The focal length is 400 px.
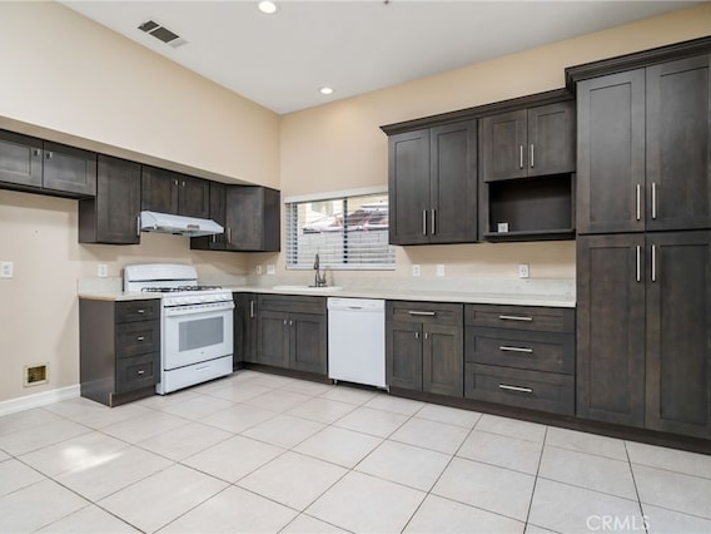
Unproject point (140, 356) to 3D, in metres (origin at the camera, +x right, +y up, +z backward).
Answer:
(-1.87, -0.78, -3.42)

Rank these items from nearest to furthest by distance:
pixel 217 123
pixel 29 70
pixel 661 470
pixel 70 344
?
1. pixel 661 470
2. pixel 29 70
3. pixel 70 344
4. pixel 217 123

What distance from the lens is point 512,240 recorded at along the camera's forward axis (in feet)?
11.5

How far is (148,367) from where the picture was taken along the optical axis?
11.4 ft

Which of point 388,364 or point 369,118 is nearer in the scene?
point 388,364

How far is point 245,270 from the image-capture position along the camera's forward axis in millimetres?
5326

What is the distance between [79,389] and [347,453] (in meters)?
2.65

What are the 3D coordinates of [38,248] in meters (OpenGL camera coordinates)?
(-2.66, 0.15, -3.29)

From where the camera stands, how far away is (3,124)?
2.79m

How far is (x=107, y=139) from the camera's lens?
3.24m

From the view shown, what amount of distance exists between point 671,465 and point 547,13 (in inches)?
127

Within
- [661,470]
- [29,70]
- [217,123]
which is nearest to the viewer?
[661,470]

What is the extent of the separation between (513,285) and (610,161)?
50.6 inches

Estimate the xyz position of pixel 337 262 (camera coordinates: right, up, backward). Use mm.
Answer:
(-217, 52, -4694)

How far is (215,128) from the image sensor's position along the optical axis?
4.24 metres

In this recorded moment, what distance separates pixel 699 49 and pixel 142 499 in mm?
4073

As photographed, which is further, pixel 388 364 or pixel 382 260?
pixel 382 260

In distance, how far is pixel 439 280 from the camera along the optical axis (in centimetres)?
398

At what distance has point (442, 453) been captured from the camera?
97.7 inches

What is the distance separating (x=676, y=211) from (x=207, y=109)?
4139 mm

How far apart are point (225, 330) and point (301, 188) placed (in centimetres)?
195

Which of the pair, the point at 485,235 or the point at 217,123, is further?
the point at 217,123

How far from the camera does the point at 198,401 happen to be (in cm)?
342
